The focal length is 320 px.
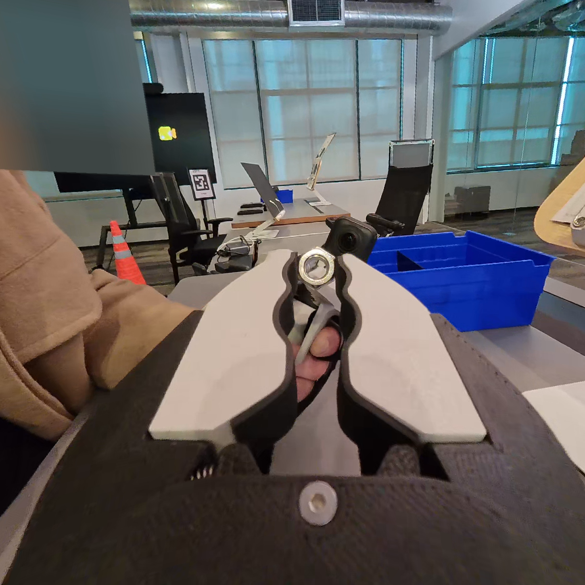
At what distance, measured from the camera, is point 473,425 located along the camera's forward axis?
64 millimetres

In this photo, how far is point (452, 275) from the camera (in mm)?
398

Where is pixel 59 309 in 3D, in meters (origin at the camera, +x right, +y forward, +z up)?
(-0.212, 0.323, -0.014)

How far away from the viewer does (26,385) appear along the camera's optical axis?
11.64 inches

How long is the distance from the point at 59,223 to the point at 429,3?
5857 mm

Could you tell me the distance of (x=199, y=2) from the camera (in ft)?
11.803

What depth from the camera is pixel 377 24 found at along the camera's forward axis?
3.878m

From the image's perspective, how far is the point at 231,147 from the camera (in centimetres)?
495.8

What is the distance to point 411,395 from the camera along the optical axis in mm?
71

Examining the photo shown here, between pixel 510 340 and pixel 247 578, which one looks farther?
pixel 510 340

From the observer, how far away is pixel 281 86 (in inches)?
185.20

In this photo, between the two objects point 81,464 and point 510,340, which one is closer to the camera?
point 81,464

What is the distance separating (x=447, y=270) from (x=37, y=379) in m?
0.455

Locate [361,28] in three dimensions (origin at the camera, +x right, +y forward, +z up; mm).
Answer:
(981, 4217, 3653)

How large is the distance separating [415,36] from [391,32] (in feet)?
1.553

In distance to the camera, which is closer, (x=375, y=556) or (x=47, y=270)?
(x=375, y=556)

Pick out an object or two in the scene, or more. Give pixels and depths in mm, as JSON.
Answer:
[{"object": "blue plastic bin", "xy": [458, 283], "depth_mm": 404}]

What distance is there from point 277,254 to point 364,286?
0.120ft
